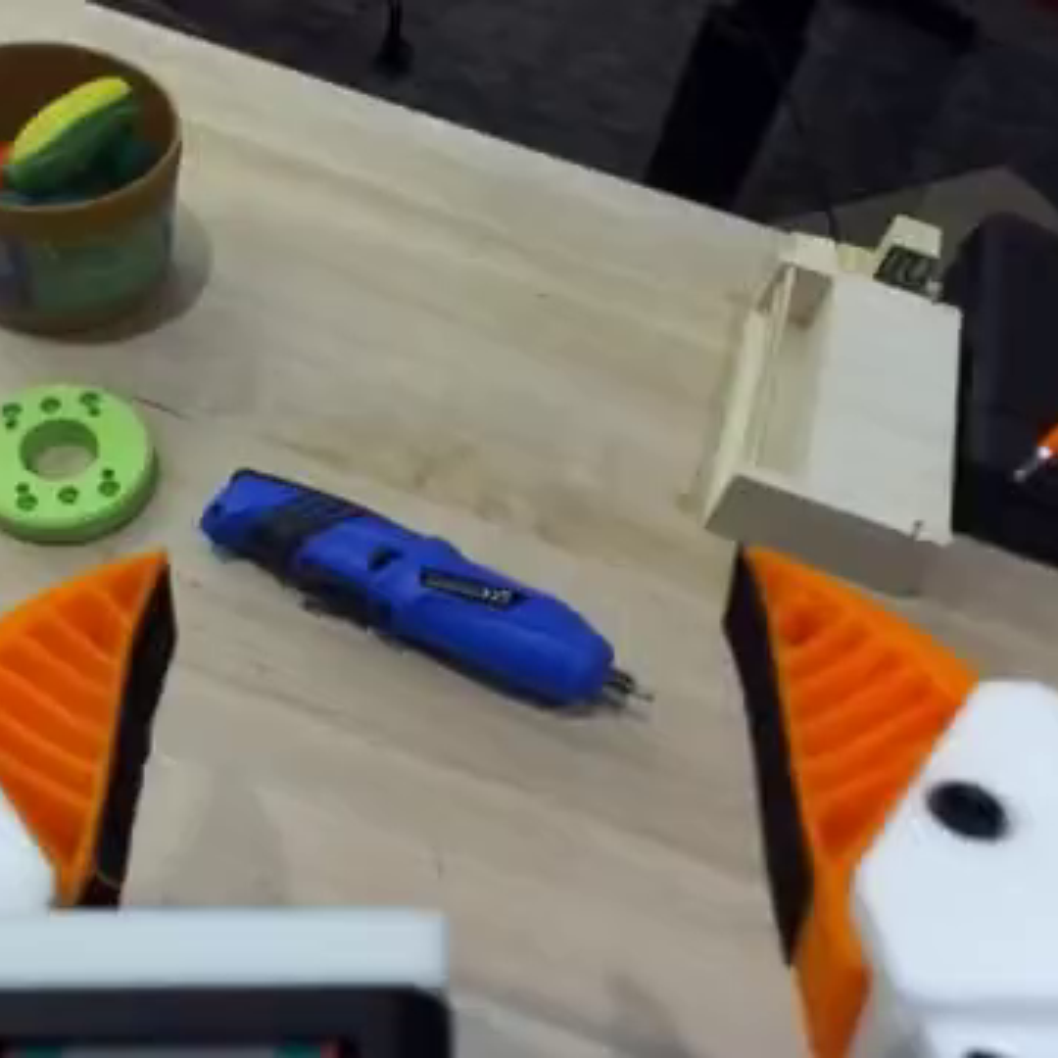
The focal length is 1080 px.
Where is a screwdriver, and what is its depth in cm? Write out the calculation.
Location: (412, 589)
Opposite edges: (212, 500), (634, 687)
Size in pixels = sqrt((634 - 212)^2 + (687 - 500)^2) = 462 px
Real size ≈ 22.1 cm
Depth = focal length * real size / size in pixels = 1080 * 22.1 / 462 = 51.7 cm
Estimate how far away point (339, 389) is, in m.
0.60
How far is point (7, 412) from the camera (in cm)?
54.1
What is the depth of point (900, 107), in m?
2.44
